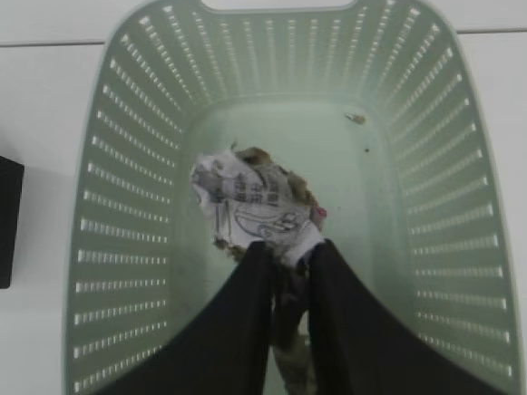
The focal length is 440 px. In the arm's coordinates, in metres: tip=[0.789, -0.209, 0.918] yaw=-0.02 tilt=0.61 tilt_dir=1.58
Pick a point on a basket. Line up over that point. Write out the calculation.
Basket: at (198, 78)
Where the gripper would land: (287, 254)
Error right in the image: about -0.048 m
Error up in the image: about 0.092 m
Image right, in the arm's axes = (cos(yaw), sin(yaw)) = (cos(-0.02), sin(-0.02)) = (1.000, -0.020)
Image up, in the arm's axes = (-sin(yaw), cos(yaw)) = (0.020, 1.000)
Move = error right * image right + error up * image up = -0.048 * (1.000, -0.020) + 0.092 * (0.020, 1.000) = (-0.046, 0.093) m
Target = tip + move = (0.789, -0.209) + (-0.046, 0.093) = (0.743, -0.116) m
Length of the move = sqrt((-0.046)^2 + 0.093^2) = 0.104 m
Lined up to begin with (within 0.02 m)? 0.104 >= 0.02, so no
